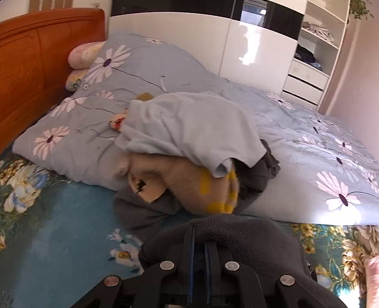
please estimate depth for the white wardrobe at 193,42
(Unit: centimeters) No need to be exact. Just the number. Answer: 125
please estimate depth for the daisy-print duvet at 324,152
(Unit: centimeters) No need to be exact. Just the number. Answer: 56
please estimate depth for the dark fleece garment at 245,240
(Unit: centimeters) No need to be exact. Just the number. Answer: 10
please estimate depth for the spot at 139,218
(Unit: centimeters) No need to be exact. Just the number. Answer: 32
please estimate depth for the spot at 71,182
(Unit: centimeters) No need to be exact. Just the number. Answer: 39
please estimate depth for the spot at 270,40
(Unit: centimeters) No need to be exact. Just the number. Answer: 112
